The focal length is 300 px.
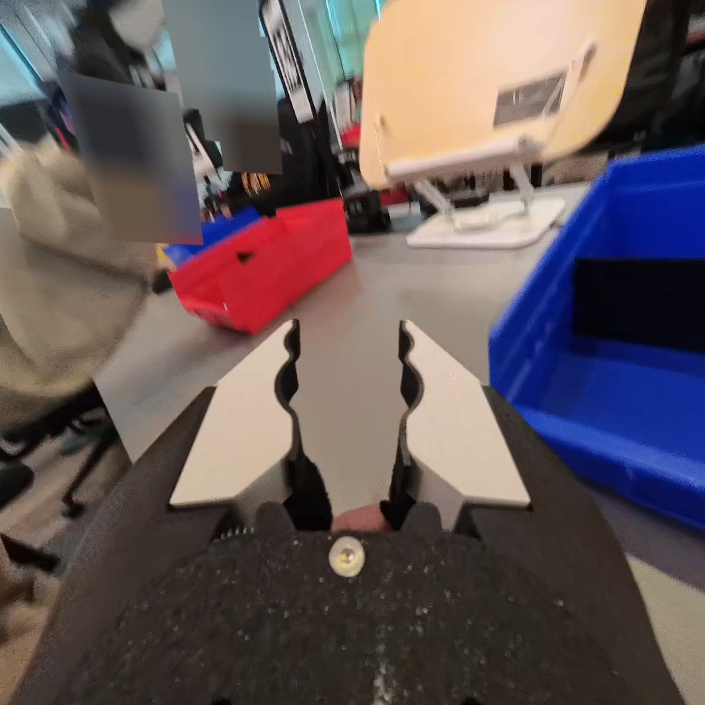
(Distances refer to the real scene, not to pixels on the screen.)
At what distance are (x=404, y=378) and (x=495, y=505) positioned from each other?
0.051 meters

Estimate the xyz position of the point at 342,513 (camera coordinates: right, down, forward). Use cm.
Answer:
(-0.7, 11.6, 21.2)

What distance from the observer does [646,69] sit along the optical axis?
111.8cm

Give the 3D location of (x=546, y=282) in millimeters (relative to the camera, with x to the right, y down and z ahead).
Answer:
(134, -48, 204)

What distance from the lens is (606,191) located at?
0.919ft

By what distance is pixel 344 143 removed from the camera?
119.65 inches

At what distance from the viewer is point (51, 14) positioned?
3.164 m

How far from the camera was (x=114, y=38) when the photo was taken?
0.251m

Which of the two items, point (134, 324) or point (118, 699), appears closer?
point (118, 699)

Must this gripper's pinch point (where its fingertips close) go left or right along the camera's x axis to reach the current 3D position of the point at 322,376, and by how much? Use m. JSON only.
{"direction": "left", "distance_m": 0.033}

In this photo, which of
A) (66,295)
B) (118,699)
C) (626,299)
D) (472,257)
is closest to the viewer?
(118,699)

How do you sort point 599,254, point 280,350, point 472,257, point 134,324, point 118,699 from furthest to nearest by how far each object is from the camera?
point 134,324 > point 472,257 > point 599,254 > point 280,350 > point 118,699

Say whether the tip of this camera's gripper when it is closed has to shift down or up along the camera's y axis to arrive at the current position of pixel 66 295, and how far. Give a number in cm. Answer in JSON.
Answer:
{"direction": "up", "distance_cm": 5.0}

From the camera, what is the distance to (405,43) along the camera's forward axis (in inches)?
16.67

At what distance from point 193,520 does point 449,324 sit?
0.326 metres

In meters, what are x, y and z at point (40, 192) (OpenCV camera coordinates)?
(-0.307, -0.157, 0.292)

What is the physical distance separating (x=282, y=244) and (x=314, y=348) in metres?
0.189

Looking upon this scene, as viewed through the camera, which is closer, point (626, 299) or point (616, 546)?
point (616, 546)

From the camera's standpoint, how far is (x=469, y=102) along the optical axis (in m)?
0.381

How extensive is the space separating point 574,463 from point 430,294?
0.916ft

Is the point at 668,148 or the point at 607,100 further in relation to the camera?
the point at 668,148

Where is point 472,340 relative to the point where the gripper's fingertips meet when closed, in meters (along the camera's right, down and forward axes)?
(0.126, 0.002, 0.159)

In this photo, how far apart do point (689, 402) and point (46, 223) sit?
56.8 centimetres

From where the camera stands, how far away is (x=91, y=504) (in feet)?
4.175

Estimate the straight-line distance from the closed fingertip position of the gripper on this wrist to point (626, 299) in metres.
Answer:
0.220

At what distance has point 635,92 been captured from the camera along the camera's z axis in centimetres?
116.9

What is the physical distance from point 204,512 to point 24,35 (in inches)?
230.05
